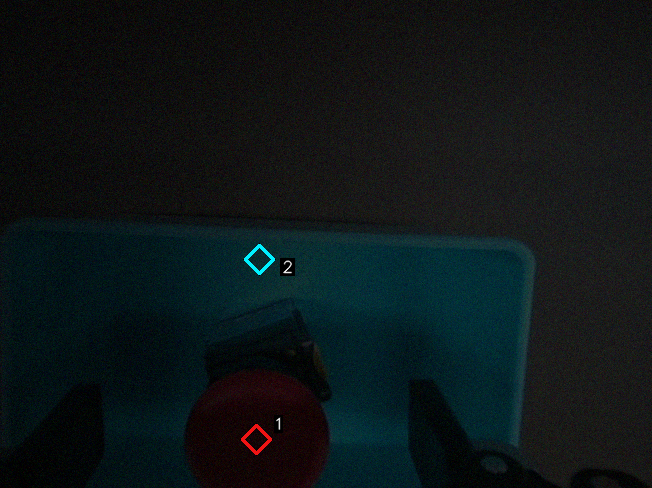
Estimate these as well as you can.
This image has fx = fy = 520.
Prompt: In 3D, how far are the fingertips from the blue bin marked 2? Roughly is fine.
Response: Approx. 6 centimetres

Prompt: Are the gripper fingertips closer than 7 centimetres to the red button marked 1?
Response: Yes

